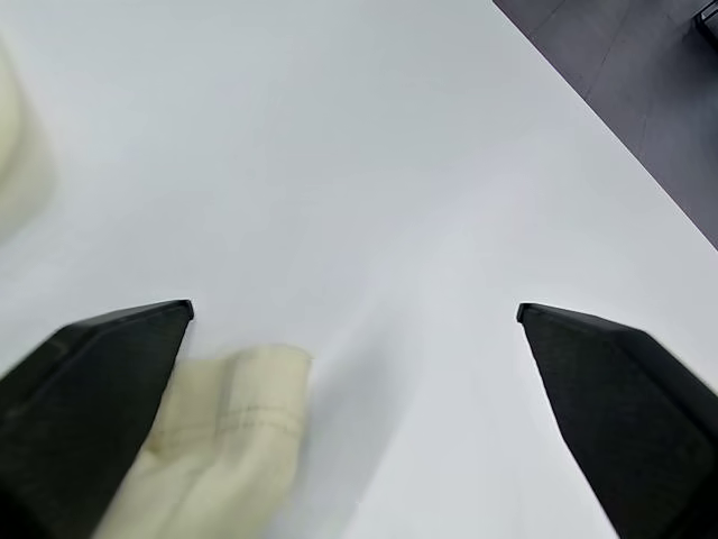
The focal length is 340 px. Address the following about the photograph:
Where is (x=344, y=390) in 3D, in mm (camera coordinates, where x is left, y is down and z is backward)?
(4, 32, -108)

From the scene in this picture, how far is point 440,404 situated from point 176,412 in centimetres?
8.3

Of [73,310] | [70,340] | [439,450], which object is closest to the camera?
[70,340]

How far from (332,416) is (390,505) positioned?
1.24 inches

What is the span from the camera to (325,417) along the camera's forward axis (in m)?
0.10

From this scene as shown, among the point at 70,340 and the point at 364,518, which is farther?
the point at 364,518

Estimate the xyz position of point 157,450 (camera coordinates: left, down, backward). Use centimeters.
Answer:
(4.9, 3.9, -8.3)

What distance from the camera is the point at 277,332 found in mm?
105

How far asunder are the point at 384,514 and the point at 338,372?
0.04m

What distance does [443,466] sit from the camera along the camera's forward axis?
0.11 metres

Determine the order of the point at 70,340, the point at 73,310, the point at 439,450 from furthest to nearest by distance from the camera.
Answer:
the point at 439,450 > the point at 73,310 > the point at 70,340

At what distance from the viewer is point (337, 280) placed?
0.12 m

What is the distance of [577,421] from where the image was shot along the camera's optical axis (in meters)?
0.07

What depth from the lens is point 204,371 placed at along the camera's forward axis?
0.306ft

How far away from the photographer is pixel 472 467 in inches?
4.58

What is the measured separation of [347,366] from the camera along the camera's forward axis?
0.11 metres

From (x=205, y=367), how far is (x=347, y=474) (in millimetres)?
51

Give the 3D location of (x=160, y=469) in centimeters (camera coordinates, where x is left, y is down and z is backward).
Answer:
(4.6, 4.3, -8.0)

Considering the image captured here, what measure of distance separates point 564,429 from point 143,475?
0.10 m

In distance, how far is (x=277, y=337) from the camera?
105mm

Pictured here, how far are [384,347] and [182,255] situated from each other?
2.80 inches

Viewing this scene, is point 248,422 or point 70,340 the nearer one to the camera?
point 70,340

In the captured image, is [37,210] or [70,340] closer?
[70,340]
